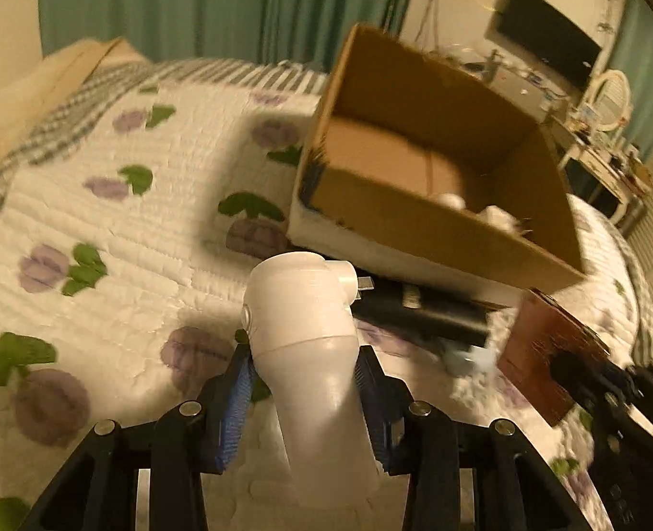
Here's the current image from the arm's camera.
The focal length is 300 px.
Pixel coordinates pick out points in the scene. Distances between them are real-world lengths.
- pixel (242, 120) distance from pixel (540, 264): 29.4 cm
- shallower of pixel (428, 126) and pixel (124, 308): pixel (124, 308)
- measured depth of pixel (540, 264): 15.3 cm
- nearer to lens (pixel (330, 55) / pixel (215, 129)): pixel (215, 129)
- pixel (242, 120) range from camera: 27.2 cm
